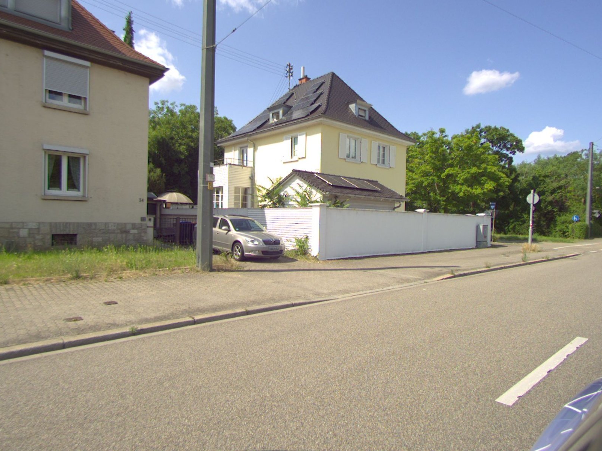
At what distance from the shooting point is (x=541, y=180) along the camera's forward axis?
1970 inches

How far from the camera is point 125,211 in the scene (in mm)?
14045

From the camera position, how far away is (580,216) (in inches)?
1766

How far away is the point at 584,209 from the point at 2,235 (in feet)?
187

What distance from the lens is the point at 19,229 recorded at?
11.7m

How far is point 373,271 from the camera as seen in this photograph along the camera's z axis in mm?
11334

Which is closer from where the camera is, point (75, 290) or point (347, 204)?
point (75, 290)

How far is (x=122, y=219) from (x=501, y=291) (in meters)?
12.7

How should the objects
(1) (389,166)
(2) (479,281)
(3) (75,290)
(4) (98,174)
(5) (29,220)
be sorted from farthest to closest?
(1) (389,166) → (4) (98,174) → (5) (29,220) → (2) (479,281) → (3) (75,290)

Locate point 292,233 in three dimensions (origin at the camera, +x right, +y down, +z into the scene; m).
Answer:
(-0.37, 0.31, 14.88)

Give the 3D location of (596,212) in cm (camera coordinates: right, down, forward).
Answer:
(3468, -153, 4643)

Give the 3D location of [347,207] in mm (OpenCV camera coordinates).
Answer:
(1807, -668, 14650)

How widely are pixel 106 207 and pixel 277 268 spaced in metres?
7.28

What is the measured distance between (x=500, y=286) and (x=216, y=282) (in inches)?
270

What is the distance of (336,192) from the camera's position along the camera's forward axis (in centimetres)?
1496

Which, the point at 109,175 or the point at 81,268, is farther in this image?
the point at 109,175

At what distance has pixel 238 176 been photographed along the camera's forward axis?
25.4 meters

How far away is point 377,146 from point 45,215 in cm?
1934

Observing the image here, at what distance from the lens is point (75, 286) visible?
724cm

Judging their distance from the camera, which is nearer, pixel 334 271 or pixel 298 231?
pixel 334 271

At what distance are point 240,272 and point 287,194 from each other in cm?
727

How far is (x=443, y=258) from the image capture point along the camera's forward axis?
15.1m

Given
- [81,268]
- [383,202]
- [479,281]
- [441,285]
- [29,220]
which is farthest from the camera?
[383,202]
